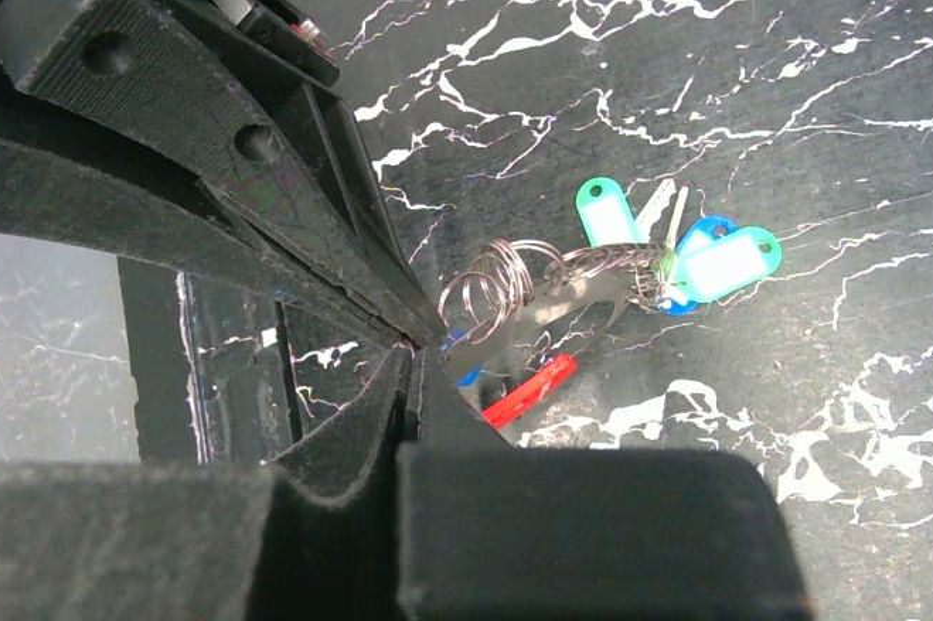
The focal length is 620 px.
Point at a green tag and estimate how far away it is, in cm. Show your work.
Pixel: (738, 259)
Edges: (715, 241), (736, 289)
Size in pixels = √((736 - 715)² + (289 - 241)²) = 52 px
True size ≈ 2.2 cm
Depth = focal length × true size / size in pixels = 620 × 2.2 / 52 = 26.2 cm
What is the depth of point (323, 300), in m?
0.152
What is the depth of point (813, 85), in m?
0.261
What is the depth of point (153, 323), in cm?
39.9
